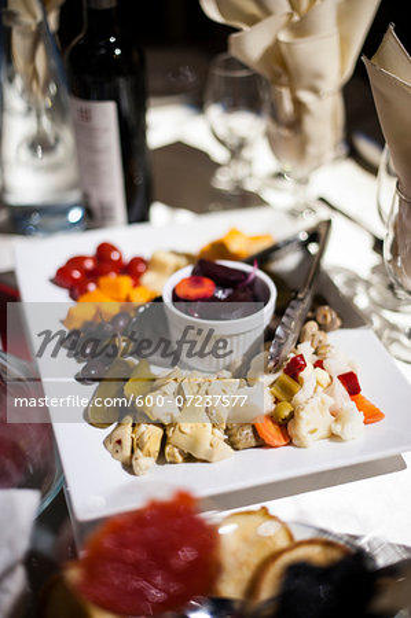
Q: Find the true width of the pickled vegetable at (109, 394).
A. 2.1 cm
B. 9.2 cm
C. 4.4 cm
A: A.
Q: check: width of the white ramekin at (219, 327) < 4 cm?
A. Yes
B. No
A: B.
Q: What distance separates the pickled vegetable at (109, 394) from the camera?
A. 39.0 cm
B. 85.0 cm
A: B.
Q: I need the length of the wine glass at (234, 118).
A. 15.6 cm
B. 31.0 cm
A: A.
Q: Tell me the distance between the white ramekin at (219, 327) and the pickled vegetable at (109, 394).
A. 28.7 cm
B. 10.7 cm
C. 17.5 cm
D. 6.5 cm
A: B.
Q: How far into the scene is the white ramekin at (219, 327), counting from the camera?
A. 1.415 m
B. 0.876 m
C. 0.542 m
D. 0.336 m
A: B.
